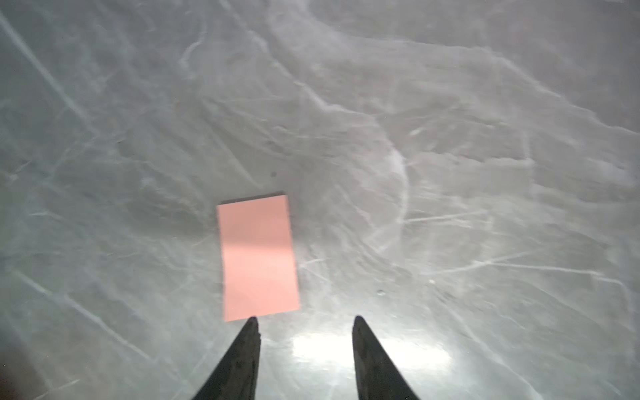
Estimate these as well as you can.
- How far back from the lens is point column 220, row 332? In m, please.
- about 0.170m
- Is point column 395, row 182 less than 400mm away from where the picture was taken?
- yes
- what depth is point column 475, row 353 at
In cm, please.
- about 17.0cm
